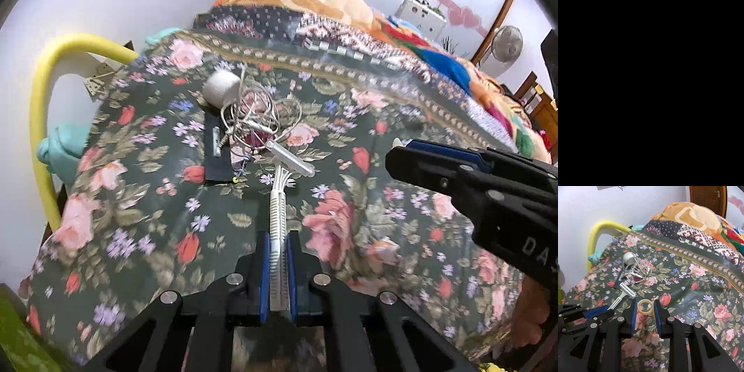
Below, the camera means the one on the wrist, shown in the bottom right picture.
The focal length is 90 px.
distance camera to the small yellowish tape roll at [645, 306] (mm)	176
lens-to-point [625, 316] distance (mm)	82
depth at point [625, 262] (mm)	243
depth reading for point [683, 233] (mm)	290
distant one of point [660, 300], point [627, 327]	point [660, 300]
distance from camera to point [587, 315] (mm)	115
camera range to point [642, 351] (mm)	141
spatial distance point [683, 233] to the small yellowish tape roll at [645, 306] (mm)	288
